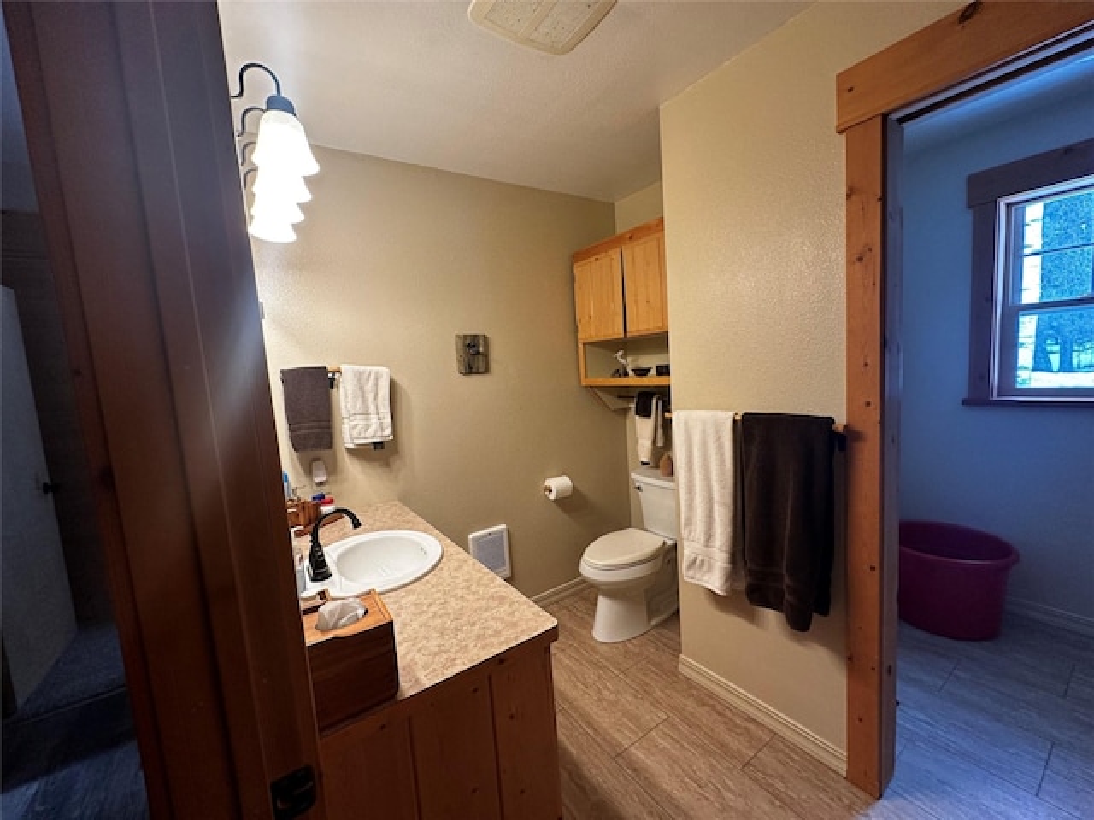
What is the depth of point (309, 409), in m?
1.81
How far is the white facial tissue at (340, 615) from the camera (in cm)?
82.9
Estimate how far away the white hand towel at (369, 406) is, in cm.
192.6
